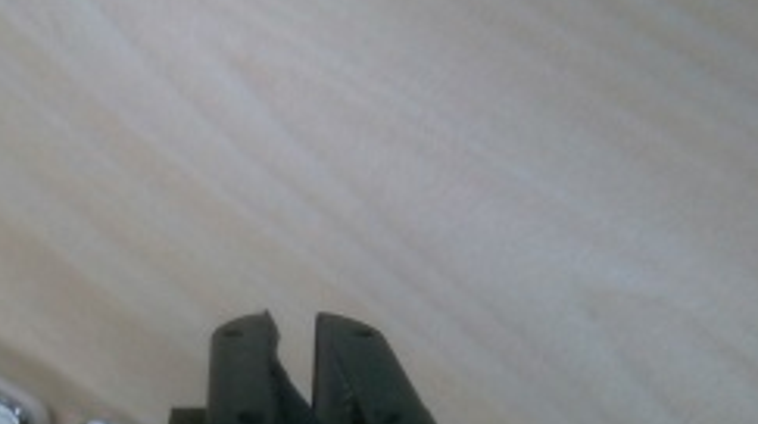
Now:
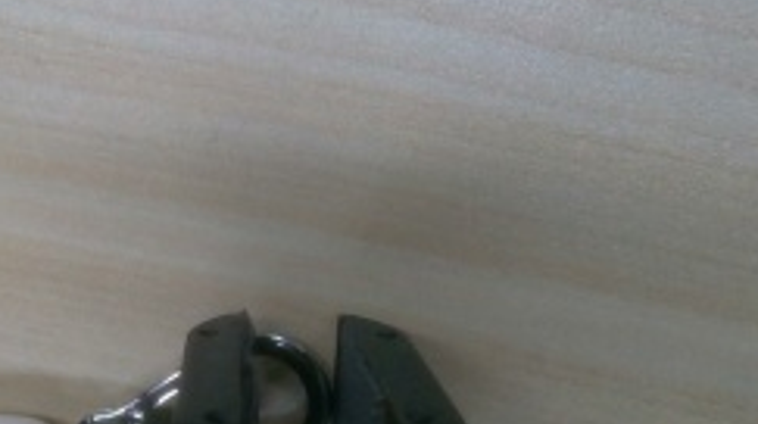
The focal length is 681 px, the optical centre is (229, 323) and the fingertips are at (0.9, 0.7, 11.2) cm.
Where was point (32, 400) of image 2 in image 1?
[40, 385]
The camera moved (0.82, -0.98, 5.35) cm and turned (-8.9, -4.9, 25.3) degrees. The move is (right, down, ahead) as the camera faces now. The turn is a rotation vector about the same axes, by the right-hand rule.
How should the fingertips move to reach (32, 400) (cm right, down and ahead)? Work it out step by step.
Match in image 1: (40, 385)
Lens distortion: small
With the camera's turn undone = (40, 385) rotated by (8.9, 4.9, -25.3) degrees = (122, 342)
Parallax in x = 122 - 32 = 90 px
Pixels from centre = 122 - 229 = -107 px
Depth = (focal length * move right - pixels from centre * move ahead) / parallax = (681 * 0.82 - (-107) * 5.35) / 90 = (558.42 - (-572.45)) / 90 = 1130.87 / 90 = 12.6 cm
Right of the camera = (x - centre x) * depth / focal length = (32 - 229) * 12.6 / 681 = -3.6 cm
Down from the camera = (y - centre y) * depth / focal length = (400 - 323) * 12.6 / 681 = 1.4 cm
From the fingertips = (right, down, depth) - fingertips = (-3.6, 1.4, 12.6) - (0.9, 0.7, 11.2) = (-4.5, 0.7, 1.4) cm
Between the fingers? maybe
